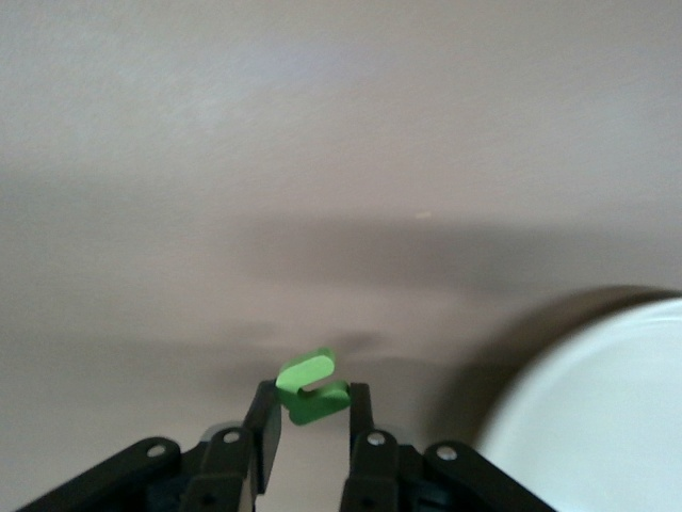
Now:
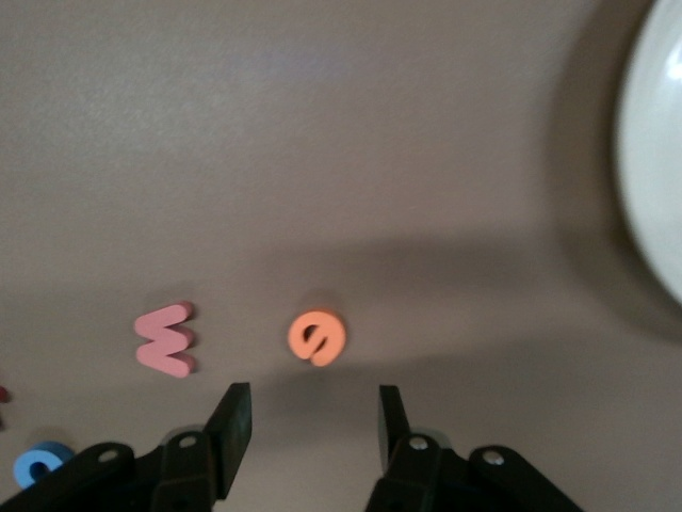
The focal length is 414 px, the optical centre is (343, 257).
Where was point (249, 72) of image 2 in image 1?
[176, 331]
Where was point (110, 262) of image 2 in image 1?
[17, 459]
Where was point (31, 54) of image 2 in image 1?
out of view
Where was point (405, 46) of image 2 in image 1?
[321, 338]
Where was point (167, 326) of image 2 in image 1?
out of view
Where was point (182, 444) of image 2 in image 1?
on the gripper
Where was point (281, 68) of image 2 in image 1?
[206, 334]
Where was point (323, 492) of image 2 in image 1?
out of view
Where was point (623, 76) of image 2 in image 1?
[508, 398]
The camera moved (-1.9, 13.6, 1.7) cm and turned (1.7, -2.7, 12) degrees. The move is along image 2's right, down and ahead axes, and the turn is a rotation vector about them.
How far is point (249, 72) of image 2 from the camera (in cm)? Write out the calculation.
Match in image 1: (176, 331)
Lens distortion: small
Corrected for the turn = (176, 331) rotated by (-1.7, 2.7, -12) degrees = (217, 373)
Parallax in y = 373 − 72 = 301 px
Pixels from centre = 373 − 257 = 116 px
Depth = (focal length × move down − pixels from centre × move ahead) / parallax = (414 × 13.6 − 116 × 1.7) / 301 = (5630.4 − 197.2) / 301 = 5433.2 / 301 = 18.1 cm
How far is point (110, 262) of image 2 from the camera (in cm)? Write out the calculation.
Match in image 1: (17, 459)
Lens distortion: small
Corrected for the turn = (17, 459) rotated by (-1.7, 2.7, -12) degrees = (91, 528)
Parallax in y = 528 − 262 = 266 px
Pixels from centre = 528 − 257 = 271 px
Depth = (focal length × move down − pixels from centre × move ahead) / parallax = (414 × 13.6 − 271 × 1.7) / 266 = (5630.4 − 460.7) / 266 = 5169.7 / 266 = 19.4 cm
